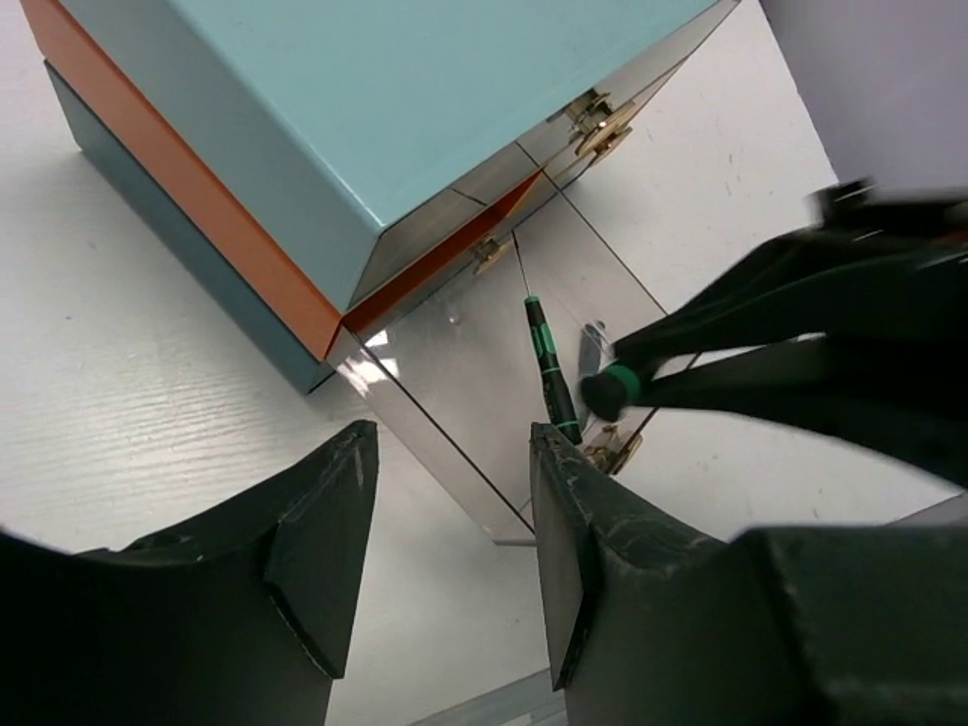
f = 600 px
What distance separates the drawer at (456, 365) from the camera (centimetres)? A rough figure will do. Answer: 45
